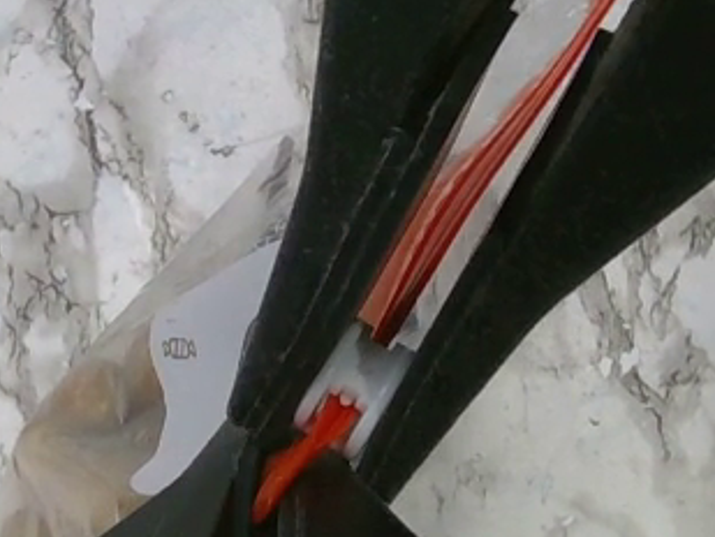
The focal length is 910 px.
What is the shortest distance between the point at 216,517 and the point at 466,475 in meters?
0.29

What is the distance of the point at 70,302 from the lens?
0.38 m

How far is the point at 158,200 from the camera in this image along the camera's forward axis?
391mm

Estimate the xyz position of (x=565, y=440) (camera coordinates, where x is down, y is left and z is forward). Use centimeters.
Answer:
(7.2, -8.6, 37.8)

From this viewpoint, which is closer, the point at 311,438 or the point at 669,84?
the point at 669,84

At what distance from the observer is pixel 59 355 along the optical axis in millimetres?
368

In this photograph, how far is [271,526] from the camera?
0.09 meters

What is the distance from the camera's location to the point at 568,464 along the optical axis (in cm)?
37.6

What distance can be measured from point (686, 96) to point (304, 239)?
42 mm

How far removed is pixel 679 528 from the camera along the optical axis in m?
0.37

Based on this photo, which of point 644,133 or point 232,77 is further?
point 232,77

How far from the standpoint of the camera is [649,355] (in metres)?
0.39

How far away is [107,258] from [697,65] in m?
0.33

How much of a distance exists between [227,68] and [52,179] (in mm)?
93

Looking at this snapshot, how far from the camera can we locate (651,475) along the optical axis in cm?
37.7

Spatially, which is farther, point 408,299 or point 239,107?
point 239,107

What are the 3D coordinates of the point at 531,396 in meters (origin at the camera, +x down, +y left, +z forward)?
(0.054, -0.073, 0.382)

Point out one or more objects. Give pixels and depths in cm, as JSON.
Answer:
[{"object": "zip strip", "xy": [463, 188], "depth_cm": 11.8}]
